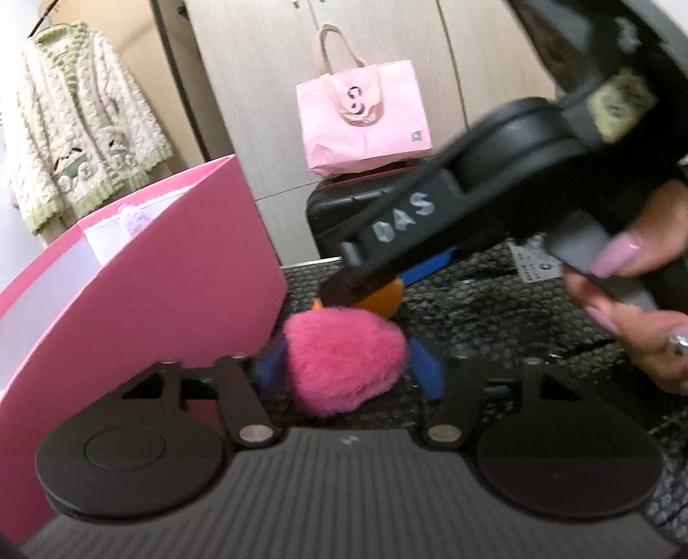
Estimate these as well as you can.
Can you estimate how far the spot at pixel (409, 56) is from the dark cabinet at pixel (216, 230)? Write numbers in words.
not in frame
Where in the image can you see a pink box?
(172, 280)
